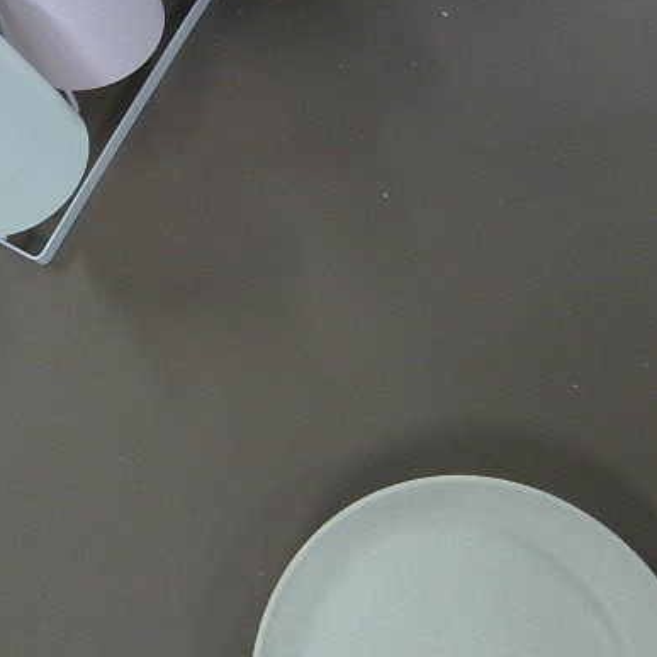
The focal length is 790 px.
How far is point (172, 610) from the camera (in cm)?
39.1
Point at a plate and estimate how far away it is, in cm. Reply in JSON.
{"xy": [442, 564], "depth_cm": 38.0}
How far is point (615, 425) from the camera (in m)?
0.390
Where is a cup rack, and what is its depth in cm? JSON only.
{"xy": [38, 245], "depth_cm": 43.6}
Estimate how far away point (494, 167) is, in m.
0.423
